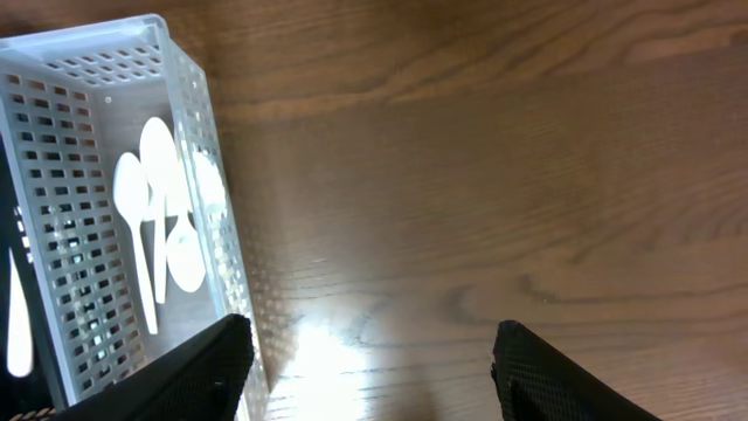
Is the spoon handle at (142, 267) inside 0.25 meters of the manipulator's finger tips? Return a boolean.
False
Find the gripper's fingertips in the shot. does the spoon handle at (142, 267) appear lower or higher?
Higher
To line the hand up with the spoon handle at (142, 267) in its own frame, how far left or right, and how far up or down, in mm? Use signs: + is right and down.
-212, 122
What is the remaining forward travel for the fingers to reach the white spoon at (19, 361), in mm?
180
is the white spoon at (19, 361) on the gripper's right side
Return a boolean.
False
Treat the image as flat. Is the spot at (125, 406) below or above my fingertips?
Below
